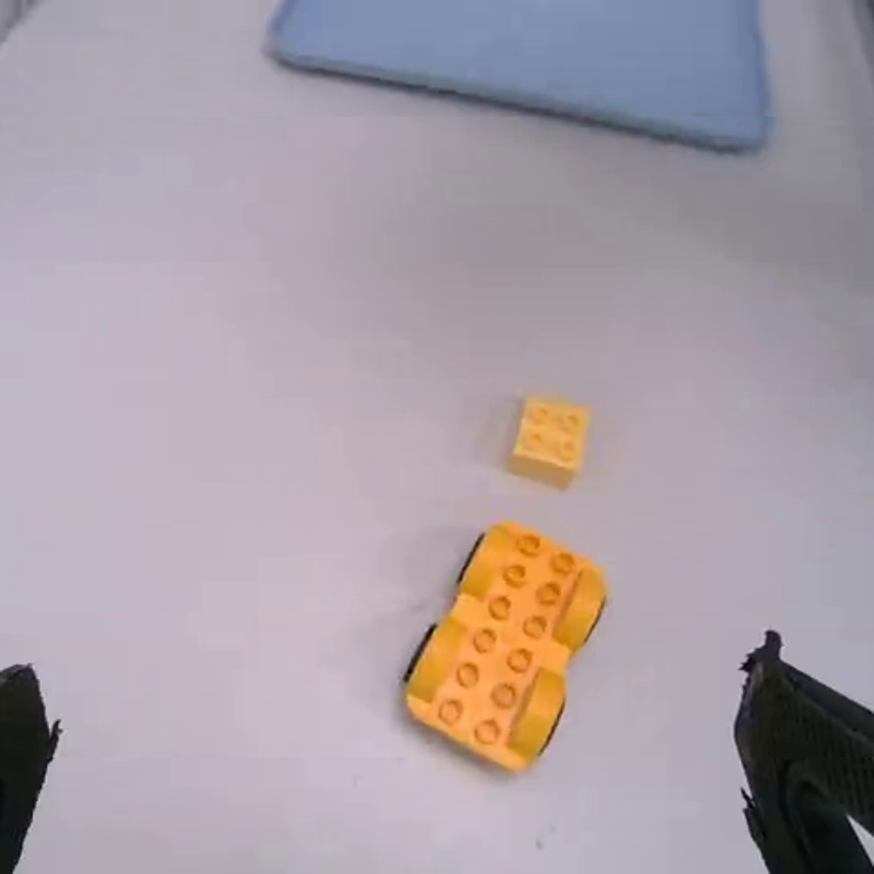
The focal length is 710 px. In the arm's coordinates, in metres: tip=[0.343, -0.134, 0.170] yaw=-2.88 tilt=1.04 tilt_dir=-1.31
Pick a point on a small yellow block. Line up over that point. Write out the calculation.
Small yellow block: at (548, 443)
Going straight down, the gripper lands at: (391, 837)
Gap right in the image ≈ 0.076 m
Gap up in the image ≈ 0.166 m
Image right, in the arm's axes = (cos(yaw), sin(yaw)) = (cos(-2.88), sin(-2.88)) = (-0.966, -0.259)
Image up, in the arm's axes = (-sin(yaw), cos(yaw)) = (0.259, -0.966)
Move = gap right * image right + gap up * image up = 0.076 * (-0.966, -0.259) + 0.166 * (0.259, -0.966) = (-0.030, -0.180) m
New position = tip + move = (0.343, -0.134) + (-0.030, -0.180) = (0.313, -0.314) m
Length of the move = sqrt((-0.030)^2 + (-0.180)^2) = 0.182 m
Already lined up (within 0.02 m)? 0.182 >= 0.02, so no
